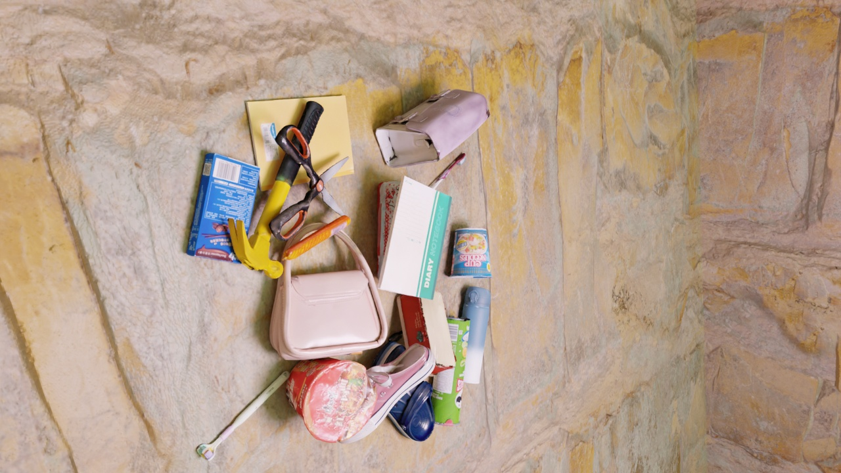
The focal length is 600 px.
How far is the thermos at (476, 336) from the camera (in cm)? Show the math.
Opposite edges: (477, 286), (472, 384)
True span across the line of sight: about 22.6 cm
Apparent span = sqrt((477 - 472)^2 + (384 - 286)^2) = 98 px
Depth = focal length * true span / apparent span = 600 * 22.6 / 98 = 138.4 cm
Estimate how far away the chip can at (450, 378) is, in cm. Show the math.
Opposite edges: (454, 317), (442, 425)
True span across the line of sight: about 24.1 cm
Apparent span = sqrt((454 - 442)^2 + (425 - 317)^2) = 109 px
Depth = focal length * true span / apparent span = 600 * 24.1 / 109 = 132.7 cm
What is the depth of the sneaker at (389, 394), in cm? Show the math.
Opposite edges: (431, 352), (341, 442)
True span across the line of sight: about 23.5 cm
Apparent span = sqrt((431 - 341)^2 + (442 - 352)^2) = 127 px
Depth = focal length * true span / apparent span = 600 * 23.5 / 127 = 111.0 cm
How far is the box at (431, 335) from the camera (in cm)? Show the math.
Opposite edges: (418, 298), (434, 374)
True span across the line of sight: about 15.6 cm
Apparent span = sqrt((434 - 418)^2 + (374 - 298)^2) = 78 px
Depth = focal length * true span / apparent span = 600 * 15.6 / 78 = 120.0 cm
